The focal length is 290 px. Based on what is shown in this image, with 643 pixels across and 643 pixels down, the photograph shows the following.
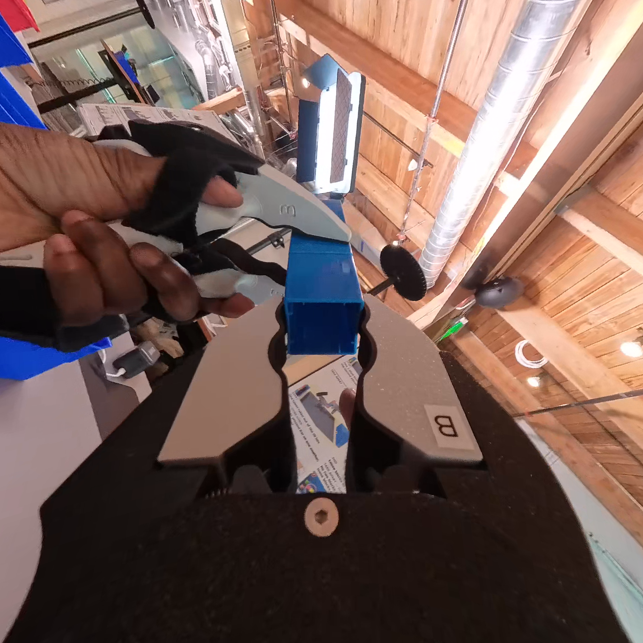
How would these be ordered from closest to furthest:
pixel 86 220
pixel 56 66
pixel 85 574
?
pixel 85 574, pixel 86 220, pixel 56 66

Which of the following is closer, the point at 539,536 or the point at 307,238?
the point at 539,536

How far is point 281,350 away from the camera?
10.6cm

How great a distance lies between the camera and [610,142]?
1594 mm

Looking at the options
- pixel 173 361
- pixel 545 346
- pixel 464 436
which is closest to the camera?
pixel 464 436

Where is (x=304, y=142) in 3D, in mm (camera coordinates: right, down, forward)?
(-54, -567, 913)

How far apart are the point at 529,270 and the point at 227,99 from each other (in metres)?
5.07

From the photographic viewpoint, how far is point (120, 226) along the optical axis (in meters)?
0.13

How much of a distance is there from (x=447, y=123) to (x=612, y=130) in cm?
121.2

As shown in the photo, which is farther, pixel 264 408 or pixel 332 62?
pixel 332 62

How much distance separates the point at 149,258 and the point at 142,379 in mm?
640

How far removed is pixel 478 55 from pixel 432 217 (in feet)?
5.15

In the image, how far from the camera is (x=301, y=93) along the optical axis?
14.123ft

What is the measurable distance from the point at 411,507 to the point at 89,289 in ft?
0.45

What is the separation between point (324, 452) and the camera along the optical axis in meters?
0.49

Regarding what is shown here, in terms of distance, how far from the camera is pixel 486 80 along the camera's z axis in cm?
221.5

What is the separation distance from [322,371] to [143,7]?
5743 mm

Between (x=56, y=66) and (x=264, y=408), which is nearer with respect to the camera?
(x=264, y=408)

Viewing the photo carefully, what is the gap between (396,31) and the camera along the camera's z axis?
2637mm

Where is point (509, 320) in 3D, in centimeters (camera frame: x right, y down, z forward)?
(196.1, -0.8, 298.2)

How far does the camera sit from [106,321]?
0.14 metres

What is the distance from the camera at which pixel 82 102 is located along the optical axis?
407.7cm

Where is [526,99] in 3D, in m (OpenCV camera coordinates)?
(1.063, -1.144, 1.466)
